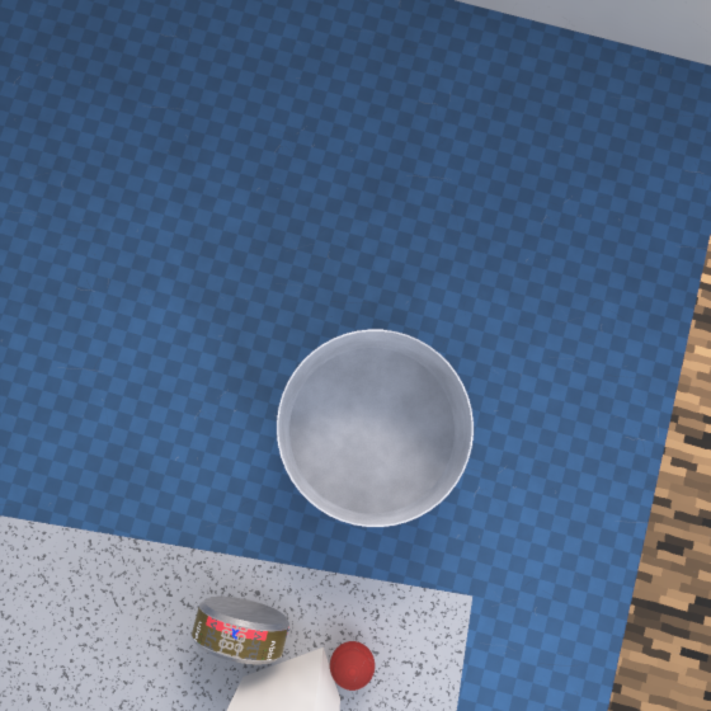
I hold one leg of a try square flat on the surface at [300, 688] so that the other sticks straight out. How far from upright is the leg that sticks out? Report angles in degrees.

90

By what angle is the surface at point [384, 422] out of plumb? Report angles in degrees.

90

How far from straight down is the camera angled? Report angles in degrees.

7

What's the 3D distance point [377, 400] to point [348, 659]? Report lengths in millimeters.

244

